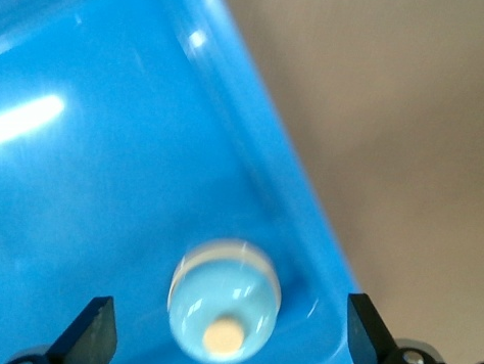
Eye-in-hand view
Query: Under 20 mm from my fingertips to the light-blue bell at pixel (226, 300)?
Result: No.
